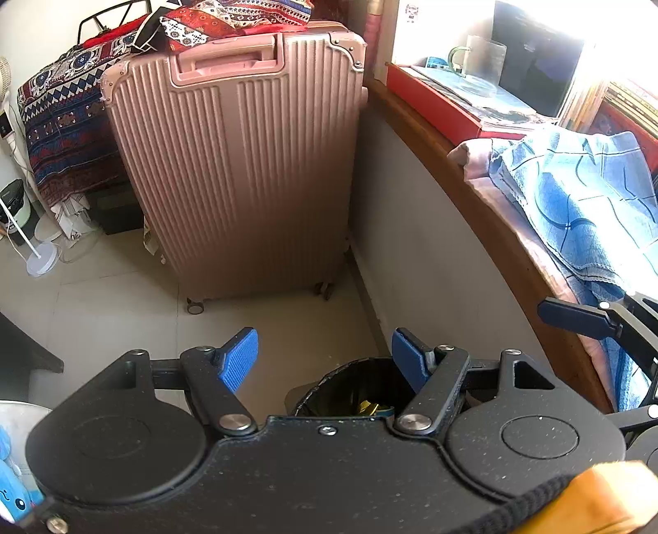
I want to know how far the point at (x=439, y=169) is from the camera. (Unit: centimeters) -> I'd estimate 40.3 centimeters.
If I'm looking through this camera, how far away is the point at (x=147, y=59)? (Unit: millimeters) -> 363 millimeters from the camera.
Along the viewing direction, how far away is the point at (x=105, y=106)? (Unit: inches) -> The point at (x=105, y=106) sits about 15.3 inches away.
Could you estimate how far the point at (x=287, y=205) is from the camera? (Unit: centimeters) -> Maybe 67.6 centimeters.
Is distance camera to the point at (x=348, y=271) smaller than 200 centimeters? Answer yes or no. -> Yes
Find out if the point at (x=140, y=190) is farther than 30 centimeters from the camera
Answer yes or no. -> Yes
